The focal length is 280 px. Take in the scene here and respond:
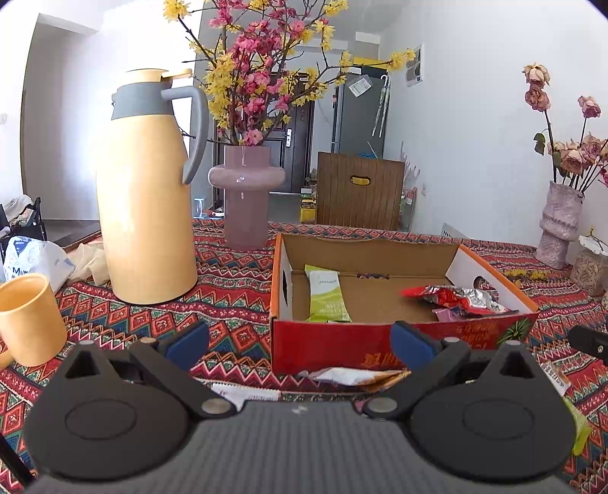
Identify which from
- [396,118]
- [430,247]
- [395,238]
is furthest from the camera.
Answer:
[396,118]

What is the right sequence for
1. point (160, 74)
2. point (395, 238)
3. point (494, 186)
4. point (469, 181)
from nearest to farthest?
point (160, 74) < point (395, 238) < point (494, 186) < point (469, 181)

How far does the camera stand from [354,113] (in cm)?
278.6

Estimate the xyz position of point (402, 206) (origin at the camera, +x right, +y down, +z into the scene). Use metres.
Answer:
(0.803, -0.365, 2.112)

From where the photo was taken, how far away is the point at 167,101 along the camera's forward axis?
293 mm

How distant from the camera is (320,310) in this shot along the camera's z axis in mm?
338

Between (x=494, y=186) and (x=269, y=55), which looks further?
(x=494, y=186)

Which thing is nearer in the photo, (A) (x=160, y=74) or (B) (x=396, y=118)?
(A) (x=160, y=74)

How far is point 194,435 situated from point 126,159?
1.077ft

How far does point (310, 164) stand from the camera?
4.501 meters

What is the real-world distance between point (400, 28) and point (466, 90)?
5.241ft

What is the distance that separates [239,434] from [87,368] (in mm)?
62

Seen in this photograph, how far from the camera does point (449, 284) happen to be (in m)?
0.456

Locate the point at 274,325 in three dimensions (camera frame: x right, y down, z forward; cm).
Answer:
(-2.1, 6.0, 23.3)

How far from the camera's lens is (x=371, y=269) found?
1.535 ft

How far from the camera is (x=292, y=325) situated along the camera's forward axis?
232mm

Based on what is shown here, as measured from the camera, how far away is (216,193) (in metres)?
3.457

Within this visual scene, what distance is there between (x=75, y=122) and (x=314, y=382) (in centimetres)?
368.0

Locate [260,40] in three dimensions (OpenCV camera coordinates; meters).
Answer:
(-0.060, -0.322, 0.338)

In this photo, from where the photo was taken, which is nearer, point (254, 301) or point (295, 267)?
point (254, 301)

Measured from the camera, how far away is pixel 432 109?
1.684m

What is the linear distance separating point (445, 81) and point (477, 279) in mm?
1710

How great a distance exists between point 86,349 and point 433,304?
425 millimetres
